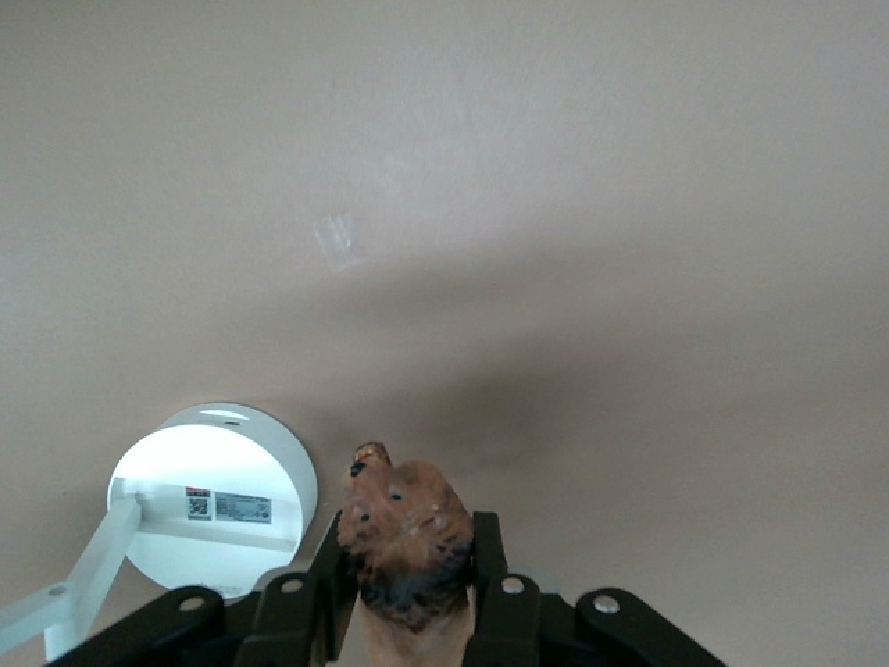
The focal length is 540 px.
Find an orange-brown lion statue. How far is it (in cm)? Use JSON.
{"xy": [404, 534], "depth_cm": 12.8}
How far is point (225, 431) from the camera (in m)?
0.306
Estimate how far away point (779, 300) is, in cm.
32.5
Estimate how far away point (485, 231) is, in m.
0.315
